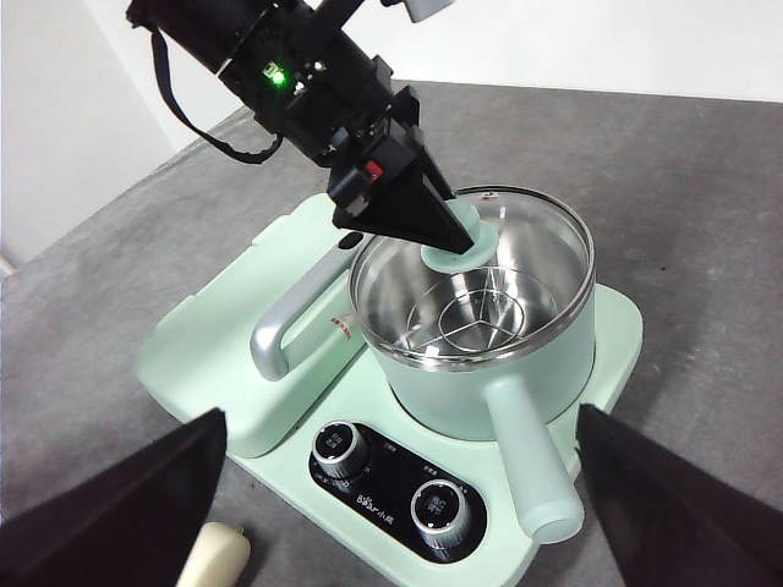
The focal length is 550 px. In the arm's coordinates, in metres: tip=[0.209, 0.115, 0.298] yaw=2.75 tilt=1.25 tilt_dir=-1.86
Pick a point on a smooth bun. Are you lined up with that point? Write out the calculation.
Smooth bun: at (218, 557)
Going straight down, the gripper lands: below the image
Error right in the image ≈ -0.200 m
Error up in the image ≈ 0.097 m
Image right, in the arm's axes = (cos(yaw), sin(yaw)) = (cos(2.75), sin(2.75)) = (-0.924, 0.382)
Image up, in the arm's axes = (-sin(yaw), cos(yaw)) = (-0.382, -0.924)
Move = error right × image right + error up × image up = -0.200 × (-0.924, 0.382) + 0.097 × (-0.382, -0.924) = (0.148, -0.166) m
Target = tip + move = (0.209, 0.115) + (0.148, -0.166) = (0.357, -0.051) m
Length of the move = √(0.148² + (-0.166)²) = 0.222 m
Lined up (within 0.02 m)? 0.222 ≥ 0.02, so no
